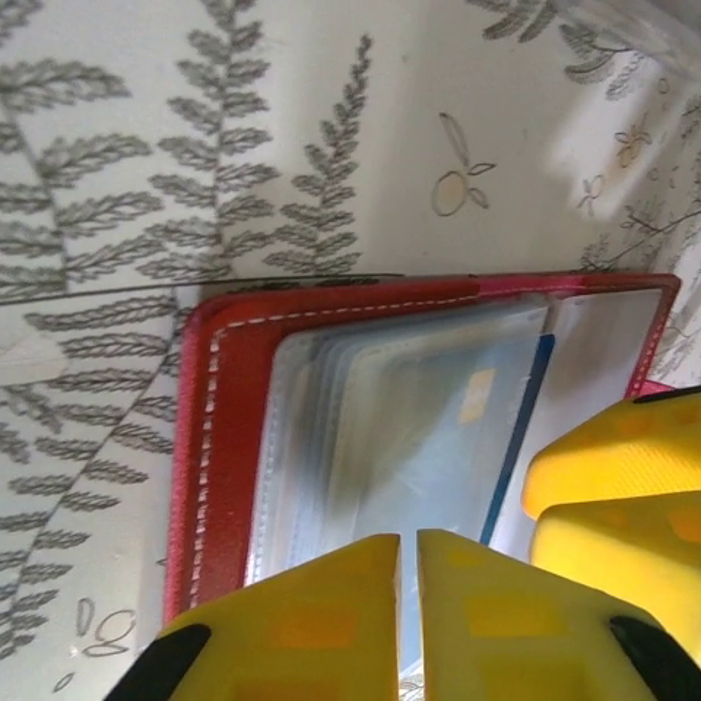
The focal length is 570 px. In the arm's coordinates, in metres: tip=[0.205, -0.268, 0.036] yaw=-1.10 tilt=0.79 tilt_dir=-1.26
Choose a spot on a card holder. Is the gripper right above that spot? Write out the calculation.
Card holder: at (221, 424)
Spot straight below the gripper: (362, 520)
Gap right in the image ≈ -0.019 m
Gap up in the image ≈ 0.030 m
Image right, in the arm's axes = (cos(yaw), sin(yaw)) = (cos(-1.10), sin(-1.10)) = (0.454, -0.891)
Image up, in the arm's axes = (-sin(yaw), cos(yaw)) = (0.891, 0.454)
Move = gap right × image right + gap up × image up = -0.019 × (0.454, -0.891) + 0.030 × (0.891, 0.454) = (0.018, 0.031) m
Goal = tip + move = (0.205, -0.268) + (0.018, 0.031) = (0.223, -0.237) m
Length of the move = √(0.018² + 0.031²) = 0.036 m
Lined up (within 0.02 m)? 0.036 ≥ 0.02, so no
